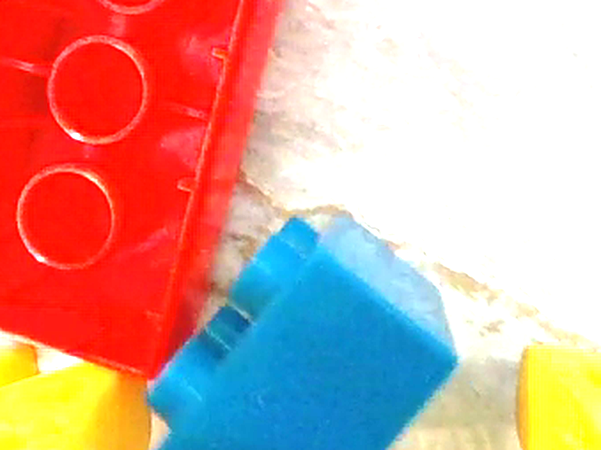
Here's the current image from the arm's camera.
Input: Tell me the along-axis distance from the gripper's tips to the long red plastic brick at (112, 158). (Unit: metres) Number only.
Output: 0.013
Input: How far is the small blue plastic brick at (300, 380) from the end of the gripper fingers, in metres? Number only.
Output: 0.020
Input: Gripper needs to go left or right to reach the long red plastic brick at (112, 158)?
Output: left
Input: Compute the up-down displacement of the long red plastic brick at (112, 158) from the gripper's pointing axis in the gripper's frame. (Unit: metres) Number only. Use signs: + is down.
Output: -0.028
